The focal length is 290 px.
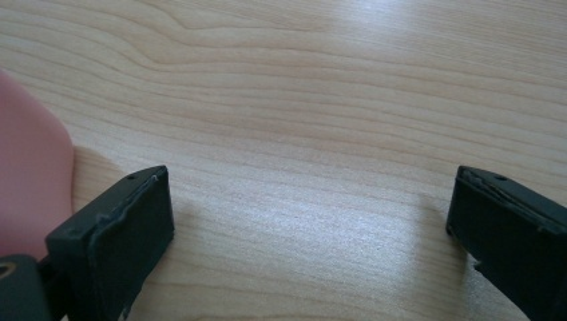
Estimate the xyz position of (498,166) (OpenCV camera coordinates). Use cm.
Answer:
(8.0, 0.2, 10.8)

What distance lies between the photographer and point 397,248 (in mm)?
95

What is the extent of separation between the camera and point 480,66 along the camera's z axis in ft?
0.42

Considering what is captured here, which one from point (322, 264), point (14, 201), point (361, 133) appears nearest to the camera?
point (14, 201)

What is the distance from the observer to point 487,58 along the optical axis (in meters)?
0.13

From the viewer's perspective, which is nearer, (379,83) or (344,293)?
(344,293)

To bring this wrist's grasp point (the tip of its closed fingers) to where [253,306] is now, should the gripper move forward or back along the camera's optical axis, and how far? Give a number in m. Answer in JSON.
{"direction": "back", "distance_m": 0.025}

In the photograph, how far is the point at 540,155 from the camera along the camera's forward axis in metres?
0.11

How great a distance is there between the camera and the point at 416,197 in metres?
0.10

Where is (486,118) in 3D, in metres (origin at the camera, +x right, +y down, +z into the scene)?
(0.082, -0.017, 0.117)

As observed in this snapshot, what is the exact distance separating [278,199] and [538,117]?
4.37 inches

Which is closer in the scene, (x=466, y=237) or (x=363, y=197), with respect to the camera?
(x=466, y=237)

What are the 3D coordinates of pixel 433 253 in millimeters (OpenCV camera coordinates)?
(49, 30, 94)

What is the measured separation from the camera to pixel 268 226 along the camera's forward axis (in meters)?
0.10

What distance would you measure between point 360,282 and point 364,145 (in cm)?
4.9

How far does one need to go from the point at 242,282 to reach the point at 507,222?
0.236 feet

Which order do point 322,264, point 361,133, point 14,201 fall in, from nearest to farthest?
1. point 14,201
2. point 322,264
3. point 361,133

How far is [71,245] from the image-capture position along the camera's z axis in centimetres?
5.3

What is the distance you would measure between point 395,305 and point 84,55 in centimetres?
16.3

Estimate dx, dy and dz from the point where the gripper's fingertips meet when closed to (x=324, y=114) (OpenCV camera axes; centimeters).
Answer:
(0.8, -2.5, 0.6)

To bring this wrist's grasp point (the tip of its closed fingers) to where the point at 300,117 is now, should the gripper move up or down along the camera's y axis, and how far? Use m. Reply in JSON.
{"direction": "up", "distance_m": 0.024}

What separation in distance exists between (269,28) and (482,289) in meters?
0.13

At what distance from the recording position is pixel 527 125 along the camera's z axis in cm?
11.6

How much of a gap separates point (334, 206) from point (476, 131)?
0.217ft

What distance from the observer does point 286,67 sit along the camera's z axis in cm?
13.0

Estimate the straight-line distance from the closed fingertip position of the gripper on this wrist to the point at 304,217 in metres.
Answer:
0.02
